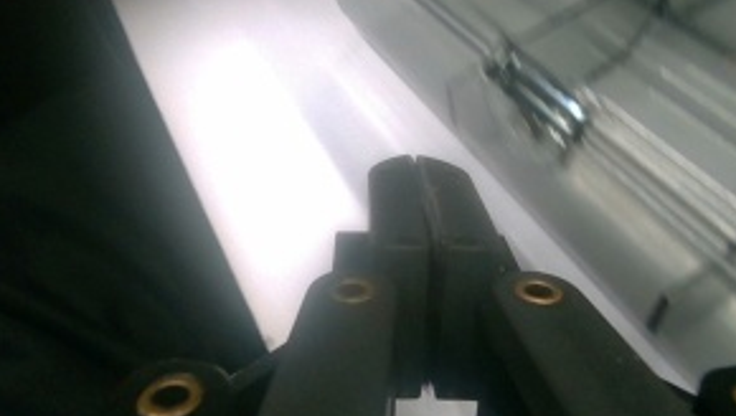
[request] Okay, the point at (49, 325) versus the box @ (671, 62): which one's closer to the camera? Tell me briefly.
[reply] The box @ (671, 62), I think.
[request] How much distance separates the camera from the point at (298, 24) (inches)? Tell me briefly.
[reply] Looks like 7.0 inches.
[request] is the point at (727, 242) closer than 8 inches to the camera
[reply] Yes
